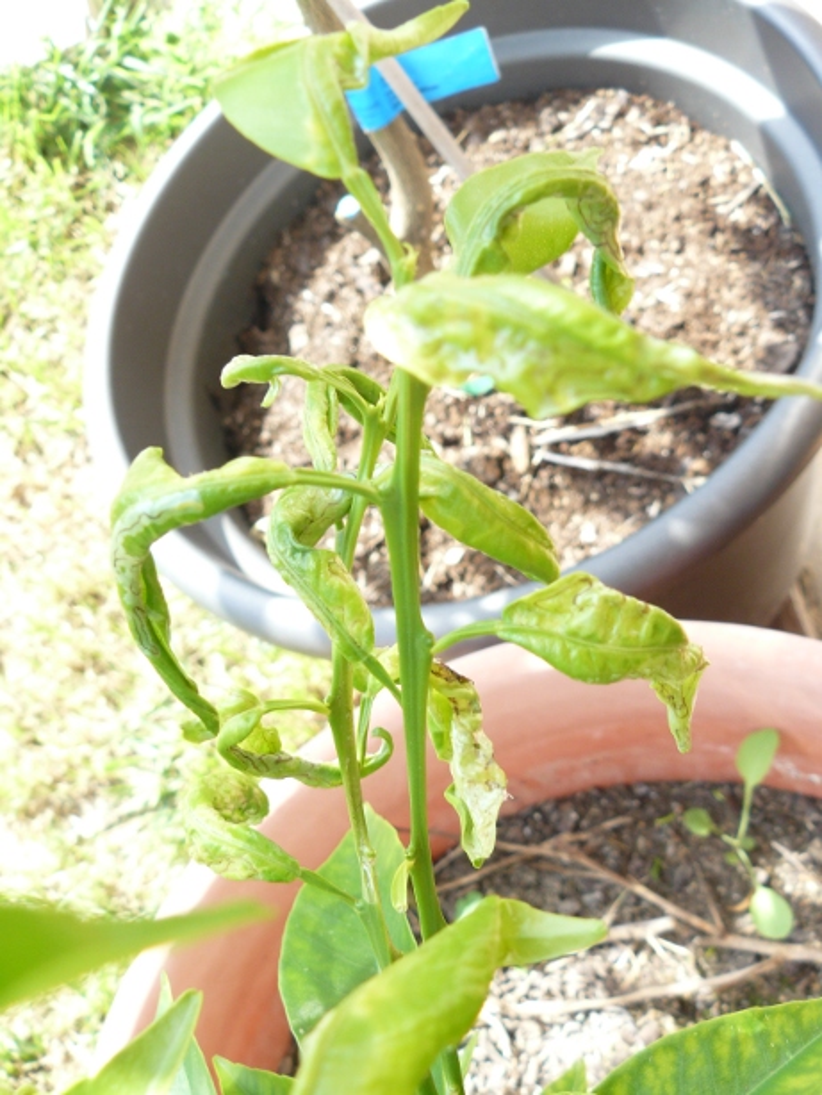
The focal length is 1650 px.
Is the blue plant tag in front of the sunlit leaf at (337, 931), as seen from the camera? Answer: no
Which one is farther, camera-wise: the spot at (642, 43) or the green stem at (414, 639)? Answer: the spot at (642, 43)
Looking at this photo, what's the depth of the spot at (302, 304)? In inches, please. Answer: roughly 34.8 inches
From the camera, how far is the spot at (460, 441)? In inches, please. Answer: roughly 31.9 inches
